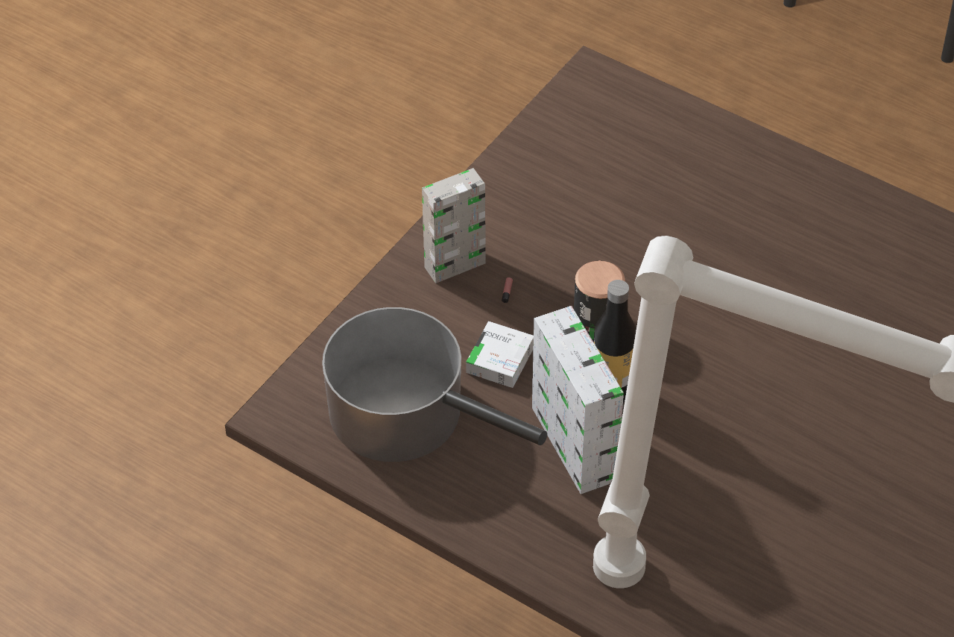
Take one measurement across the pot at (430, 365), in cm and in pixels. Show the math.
Real size ≈ 19.7 cm
Edges: (424, 312), (440, 445)
Size in pixels = √((440 - 424)² + (445 - 312)²) = 134 px
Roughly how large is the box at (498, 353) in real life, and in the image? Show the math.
Real size ≈ 8.1 cm
Edges: (474, 345), (525, 362)
Size in pixels = √((525 - 474)² + (362 - 345)²) = 54 px
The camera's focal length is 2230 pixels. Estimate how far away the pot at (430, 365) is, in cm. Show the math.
Depth = focal length × real size / size in pixels = 2230 × 19.7 / 134 = 327.8 cm
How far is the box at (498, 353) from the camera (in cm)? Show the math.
Depth = focal length × real size / size in pixels = 2230 × 8.1 / 54 = 334.5 cm
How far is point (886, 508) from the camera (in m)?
3.168
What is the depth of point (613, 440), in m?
3.119
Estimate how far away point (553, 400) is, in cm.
316.9
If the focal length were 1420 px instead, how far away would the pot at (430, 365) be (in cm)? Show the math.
Depth = focal length × real size / size in pixels = 1420 × 19.7 / 134 = 208.8 cm
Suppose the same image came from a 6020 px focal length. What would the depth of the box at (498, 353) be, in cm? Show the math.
Depth = focal length × real size / size in pixels = 6020 × 8.1 / 54 = 903.0 cm
